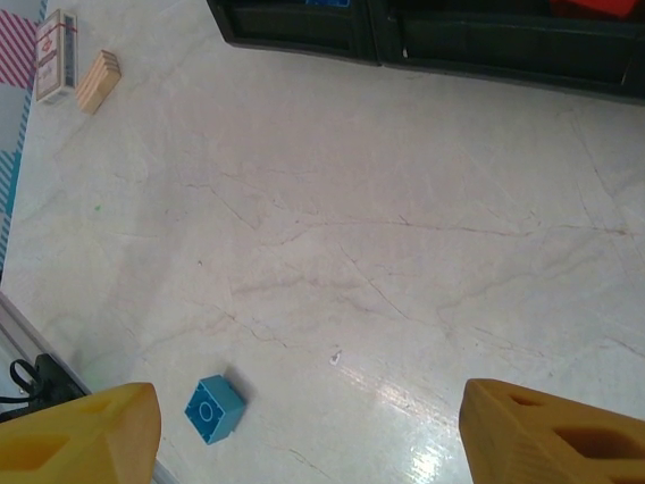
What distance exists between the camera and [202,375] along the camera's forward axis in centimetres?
33.9

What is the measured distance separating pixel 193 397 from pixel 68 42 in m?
0.404

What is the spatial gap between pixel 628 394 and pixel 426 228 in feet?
0.367

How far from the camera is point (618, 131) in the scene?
0.632ft

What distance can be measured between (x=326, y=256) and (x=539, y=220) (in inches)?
4.73

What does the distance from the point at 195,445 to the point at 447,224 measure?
0.256 metres

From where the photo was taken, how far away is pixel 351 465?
0.262m

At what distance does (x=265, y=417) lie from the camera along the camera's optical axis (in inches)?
11.86

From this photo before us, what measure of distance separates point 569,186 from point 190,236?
262 mm

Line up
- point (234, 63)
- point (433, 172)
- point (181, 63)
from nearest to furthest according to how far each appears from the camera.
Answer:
1. point (433, 172)
2. point (234, 63)
3. point (181, 63)

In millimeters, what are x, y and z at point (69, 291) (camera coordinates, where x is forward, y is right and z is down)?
(464, -271, 53)

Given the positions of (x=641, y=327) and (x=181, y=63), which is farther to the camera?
(x=181, y=63)

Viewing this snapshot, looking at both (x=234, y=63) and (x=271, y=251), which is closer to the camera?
(x=271, y=251)

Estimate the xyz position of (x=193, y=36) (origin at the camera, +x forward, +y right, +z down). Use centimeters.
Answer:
(35.6, -10.5, -16.7)

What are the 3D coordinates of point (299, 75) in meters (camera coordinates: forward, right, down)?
(0.292, -0.015, -0.110)

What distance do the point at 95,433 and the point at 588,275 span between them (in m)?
0.199

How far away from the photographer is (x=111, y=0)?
431mm

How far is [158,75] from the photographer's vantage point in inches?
15.07

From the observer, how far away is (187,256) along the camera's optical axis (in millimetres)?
352

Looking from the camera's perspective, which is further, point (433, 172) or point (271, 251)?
point (271, 251)

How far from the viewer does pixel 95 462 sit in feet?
0.216

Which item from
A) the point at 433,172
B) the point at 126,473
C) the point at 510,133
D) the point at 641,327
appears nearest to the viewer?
the point at 126,473

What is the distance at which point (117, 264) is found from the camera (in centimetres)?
41.1
